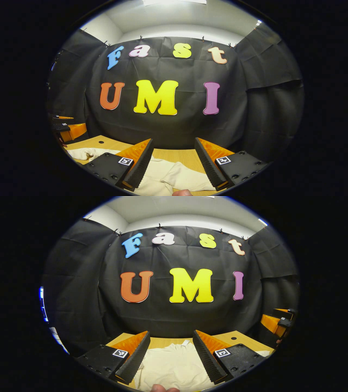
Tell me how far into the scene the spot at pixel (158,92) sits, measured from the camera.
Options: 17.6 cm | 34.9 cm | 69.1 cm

69.1 cm

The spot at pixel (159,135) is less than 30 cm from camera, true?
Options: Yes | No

No

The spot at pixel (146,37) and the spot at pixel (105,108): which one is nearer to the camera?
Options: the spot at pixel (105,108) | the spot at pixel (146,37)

the spot at pixel (105,108)

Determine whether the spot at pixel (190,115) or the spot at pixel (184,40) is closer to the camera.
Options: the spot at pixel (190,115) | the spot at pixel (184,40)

the spot at pixel (190,115)

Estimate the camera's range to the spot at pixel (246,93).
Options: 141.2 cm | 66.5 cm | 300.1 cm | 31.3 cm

66.5 cm

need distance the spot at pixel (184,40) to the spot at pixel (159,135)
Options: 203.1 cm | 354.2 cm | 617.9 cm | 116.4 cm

116.4 cm

